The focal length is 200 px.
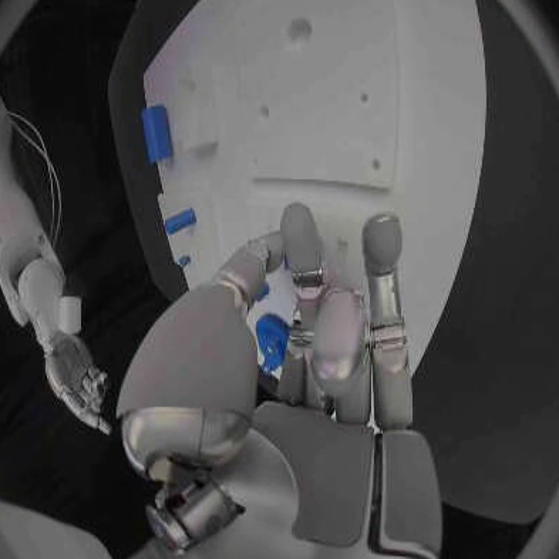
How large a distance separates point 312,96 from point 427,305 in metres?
0.130

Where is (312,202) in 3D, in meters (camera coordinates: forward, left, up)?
(0.133, -0.023, 0.044)

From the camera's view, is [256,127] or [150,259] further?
[150,259]

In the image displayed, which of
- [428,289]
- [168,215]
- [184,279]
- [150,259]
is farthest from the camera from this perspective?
[150,259]

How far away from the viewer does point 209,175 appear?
0.190m

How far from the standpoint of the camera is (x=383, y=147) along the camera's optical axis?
0.284 feet

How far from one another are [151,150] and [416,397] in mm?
372

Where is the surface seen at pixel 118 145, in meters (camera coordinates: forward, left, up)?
(0.394, 0.455, 0.318)

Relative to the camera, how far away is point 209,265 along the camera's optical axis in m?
0.245

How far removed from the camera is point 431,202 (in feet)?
0.290

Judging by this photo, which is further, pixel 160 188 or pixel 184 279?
pixel 184 279

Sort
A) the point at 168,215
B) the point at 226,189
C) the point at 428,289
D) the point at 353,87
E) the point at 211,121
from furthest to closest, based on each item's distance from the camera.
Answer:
the point at 168,215
the point at 226,189
the point at 211,121
the point at 428,289
the point at 353,87

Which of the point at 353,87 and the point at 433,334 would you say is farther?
the point at 433,334

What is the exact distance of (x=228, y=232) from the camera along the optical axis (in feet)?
0.684

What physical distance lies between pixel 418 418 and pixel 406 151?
7.65 inches

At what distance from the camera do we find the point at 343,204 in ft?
0.397

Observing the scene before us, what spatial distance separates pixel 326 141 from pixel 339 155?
0.010 metres

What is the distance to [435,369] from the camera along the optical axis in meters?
0.124

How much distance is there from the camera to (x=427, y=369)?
129 mm

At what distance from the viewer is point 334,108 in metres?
0.093

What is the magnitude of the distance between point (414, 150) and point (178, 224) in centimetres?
22.2

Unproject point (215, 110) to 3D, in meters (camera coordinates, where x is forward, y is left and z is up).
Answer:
(0.148, 0.057, 0.125)

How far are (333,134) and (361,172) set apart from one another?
0.080ft
